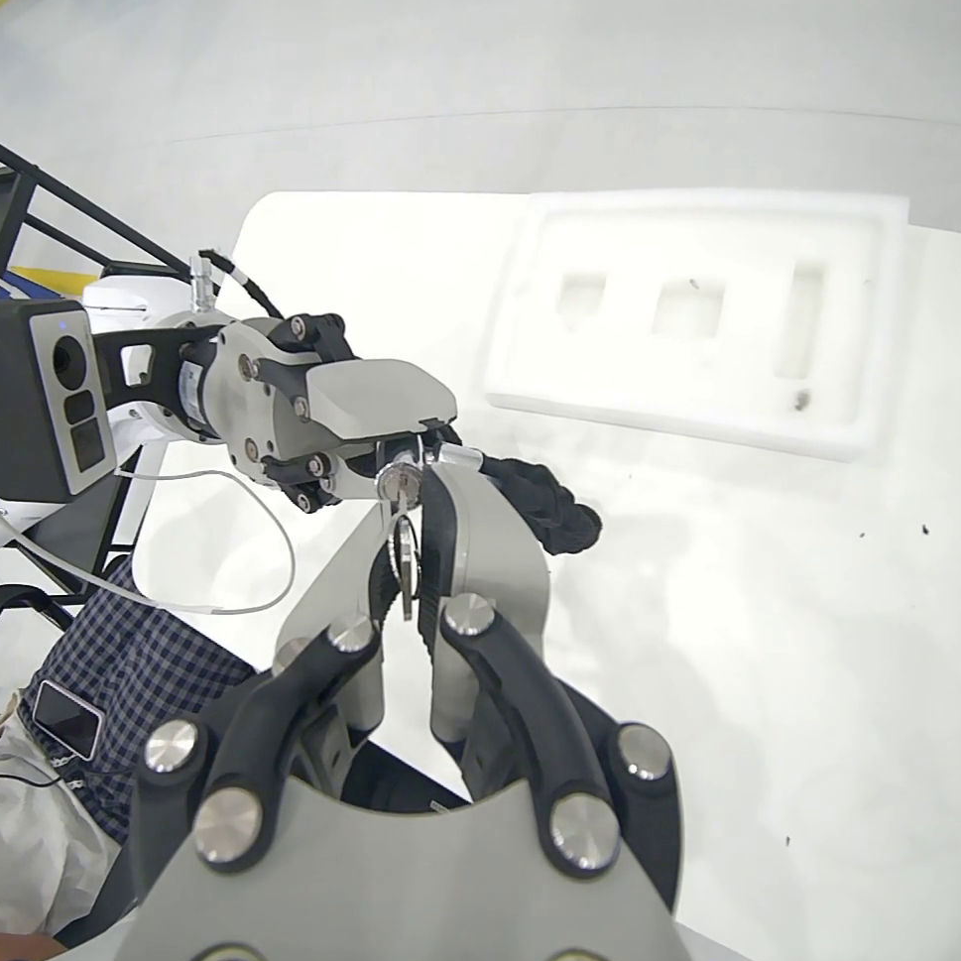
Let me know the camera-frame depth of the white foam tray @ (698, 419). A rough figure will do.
around 15 inches
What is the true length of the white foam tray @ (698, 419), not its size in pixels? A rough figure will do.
around 12 inches
